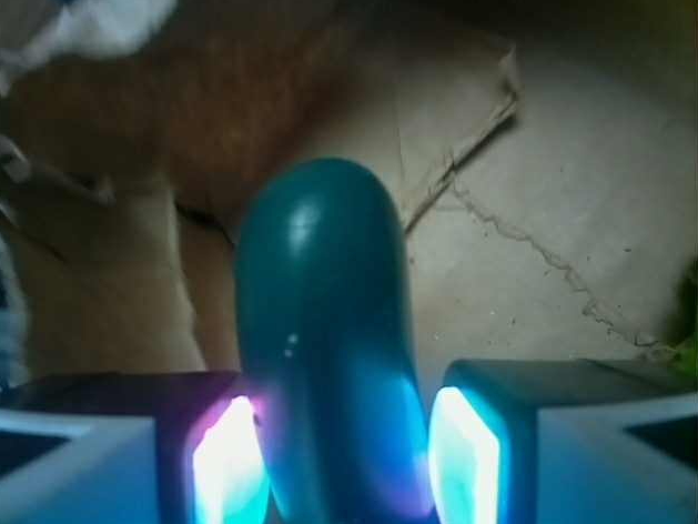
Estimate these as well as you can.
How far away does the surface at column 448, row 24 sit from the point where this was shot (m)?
0.165 meters

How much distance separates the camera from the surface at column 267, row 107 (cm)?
18.9 centimeters

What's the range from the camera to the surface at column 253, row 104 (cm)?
18.3 centimeters

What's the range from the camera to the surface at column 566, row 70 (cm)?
15.0 centimeters

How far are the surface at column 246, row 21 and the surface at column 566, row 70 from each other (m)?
0.139 meters

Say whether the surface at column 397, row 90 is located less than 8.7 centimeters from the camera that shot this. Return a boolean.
false

